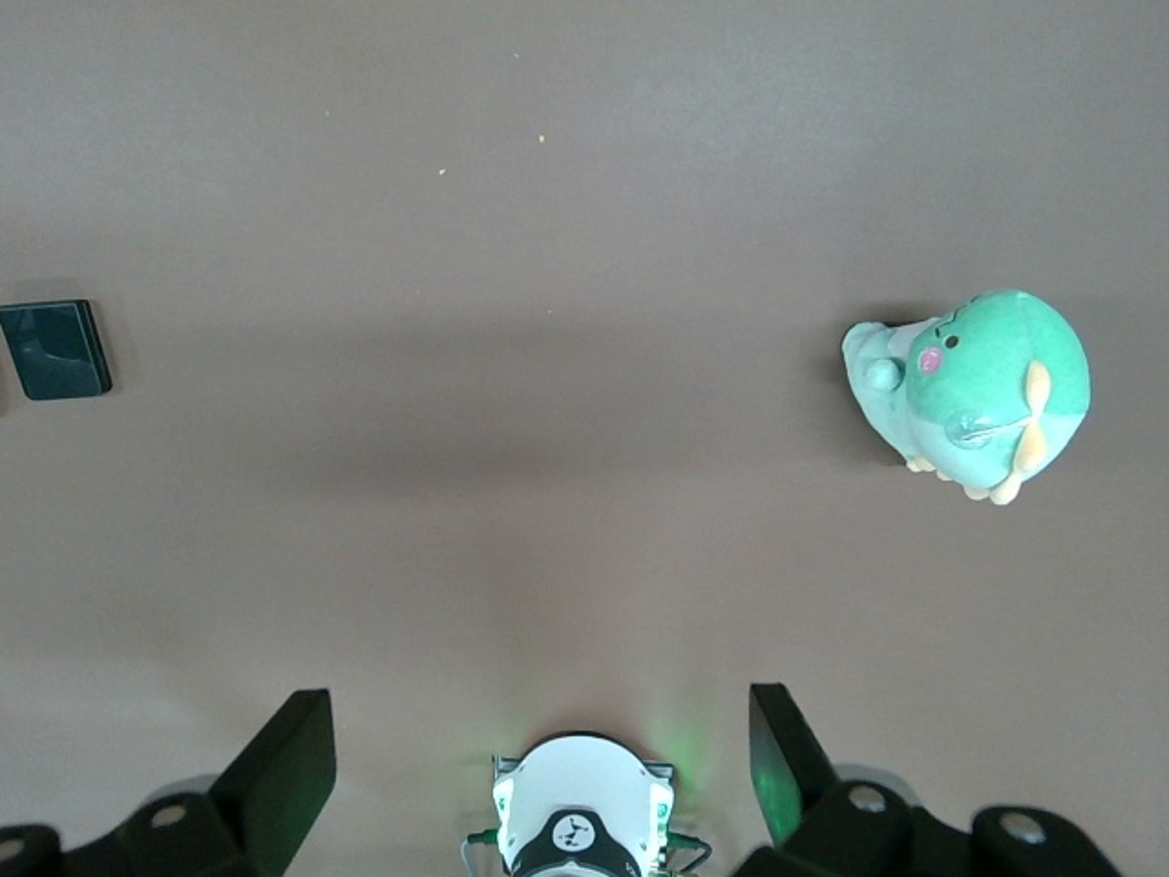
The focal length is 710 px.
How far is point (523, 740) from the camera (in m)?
0.733
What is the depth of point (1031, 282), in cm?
55.7
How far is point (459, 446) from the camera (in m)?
0.630
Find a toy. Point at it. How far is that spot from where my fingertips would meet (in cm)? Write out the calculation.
Where the fingertips would meet: pixel (542, 698), depth ≈ 16.4 cm
Toy: pixel (976, 391), depth ≈ 41.8 cm
Forward = object depth − fingertip depth = 41.8 − 16.4 = 25.4 cm
Right of the fingertips ≈ 24.1 cm
Down from the fingertips ≈ -8.9 cm
Distance = √(forward² + right² + down²) = √(25.4² + 24.1² + (-8.9)²) = 36.1 cm
